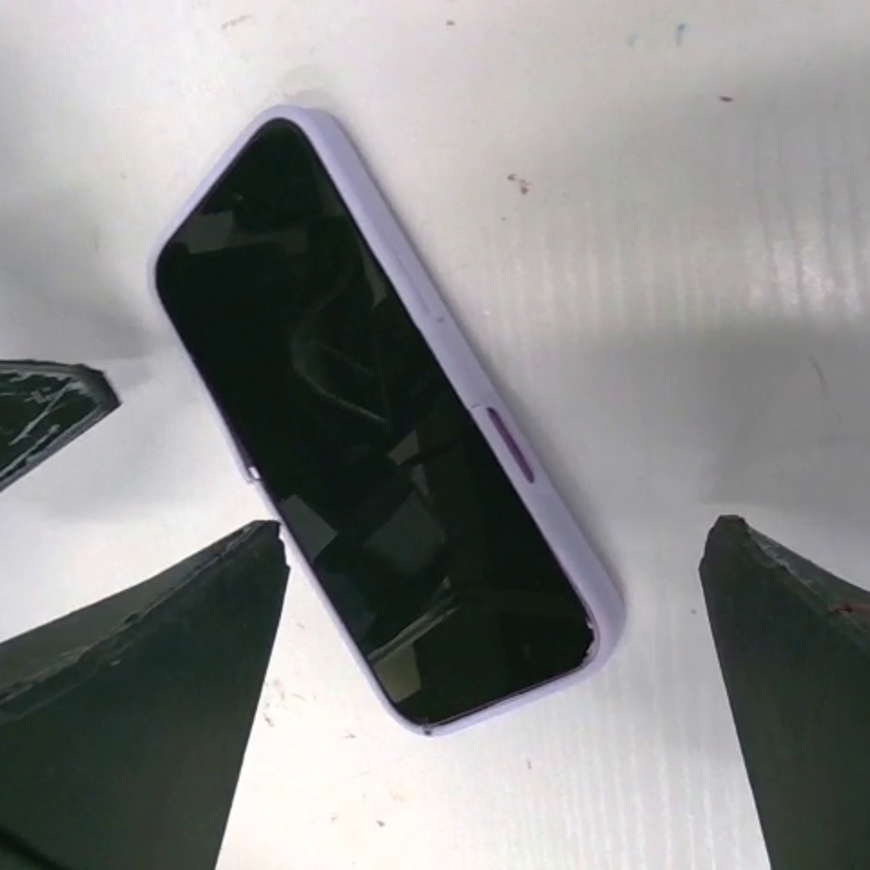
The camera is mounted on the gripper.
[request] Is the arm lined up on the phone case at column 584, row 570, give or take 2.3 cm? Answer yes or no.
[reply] No.
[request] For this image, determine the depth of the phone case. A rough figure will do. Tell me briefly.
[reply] 18 cm.
